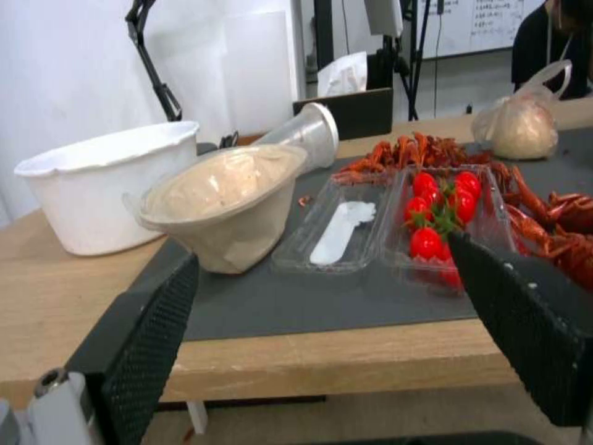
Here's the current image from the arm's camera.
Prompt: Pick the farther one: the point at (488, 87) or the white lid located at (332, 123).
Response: point at (488, 87)

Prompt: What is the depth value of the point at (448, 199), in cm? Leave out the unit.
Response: 30.1

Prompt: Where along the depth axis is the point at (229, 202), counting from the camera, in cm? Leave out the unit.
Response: 36.6

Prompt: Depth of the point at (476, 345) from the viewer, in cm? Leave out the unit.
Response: 19.1

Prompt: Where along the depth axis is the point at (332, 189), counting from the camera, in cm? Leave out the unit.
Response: 43.2

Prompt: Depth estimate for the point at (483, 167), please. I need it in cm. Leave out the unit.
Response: 35.6

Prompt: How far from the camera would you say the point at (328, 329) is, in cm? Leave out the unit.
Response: 22.3

